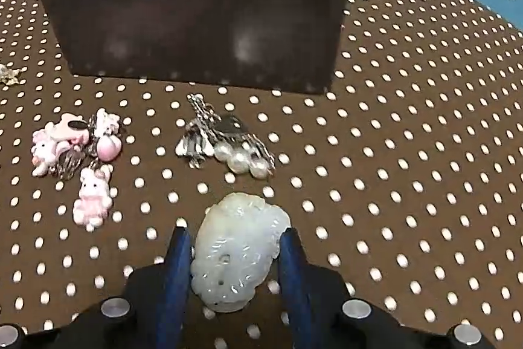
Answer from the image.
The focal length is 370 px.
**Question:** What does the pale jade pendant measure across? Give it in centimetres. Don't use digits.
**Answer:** Three centimetres.

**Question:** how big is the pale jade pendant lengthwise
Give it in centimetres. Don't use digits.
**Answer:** Four centimetres.

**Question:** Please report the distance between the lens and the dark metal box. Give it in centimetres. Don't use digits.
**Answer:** Fifteen centimetres.

